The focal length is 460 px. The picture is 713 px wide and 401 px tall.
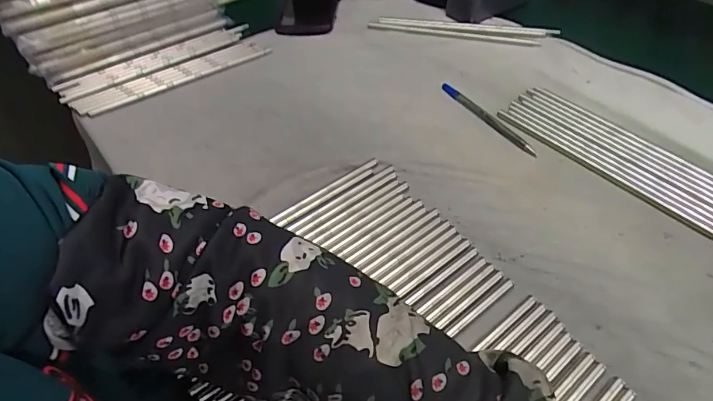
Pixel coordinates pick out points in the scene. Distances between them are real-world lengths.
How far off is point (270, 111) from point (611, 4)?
63.5 cm

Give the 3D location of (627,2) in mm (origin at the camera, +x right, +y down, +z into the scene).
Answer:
(454, -331, 770)

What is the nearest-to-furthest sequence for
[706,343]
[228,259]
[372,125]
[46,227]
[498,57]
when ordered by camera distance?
1. [46,227]
2. [228,259]
3. [706,343]
4. [372,125]
5. [498,57]

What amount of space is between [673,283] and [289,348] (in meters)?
0.298

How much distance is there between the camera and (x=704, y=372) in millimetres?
295

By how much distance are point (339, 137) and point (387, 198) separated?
0.095 m

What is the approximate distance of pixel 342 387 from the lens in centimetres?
21.4

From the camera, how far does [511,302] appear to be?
0.333m

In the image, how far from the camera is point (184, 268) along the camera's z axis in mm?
213

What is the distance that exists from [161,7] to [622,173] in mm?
552

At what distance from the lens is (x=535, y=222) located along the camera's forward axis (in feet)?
1.257

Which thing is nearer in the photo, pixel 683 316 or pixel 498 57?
pixel 683 316

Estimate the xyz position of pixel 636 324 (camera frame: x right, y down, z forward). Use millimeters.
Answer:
(194, 86, 318)

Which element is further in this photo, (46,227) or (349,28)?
(349,28)

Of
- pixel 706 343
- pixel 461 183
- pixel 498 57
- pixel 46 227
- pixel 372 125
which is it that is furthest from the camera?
pixel 498 57

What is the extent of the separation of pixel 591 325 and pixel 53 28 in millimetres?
608

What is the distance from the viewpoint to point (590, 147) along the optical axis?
440 mm

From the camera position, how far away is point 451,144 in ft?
1.498

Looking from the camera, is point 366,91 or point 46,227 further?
point 366,91

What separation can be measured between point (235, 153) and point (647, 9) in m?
0.737

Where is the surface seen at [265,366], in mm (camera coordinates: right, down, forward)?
(-45, 81, 225)

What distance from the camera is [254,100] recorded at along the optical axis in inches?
20.61

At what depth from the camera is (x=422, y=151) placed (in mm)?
451
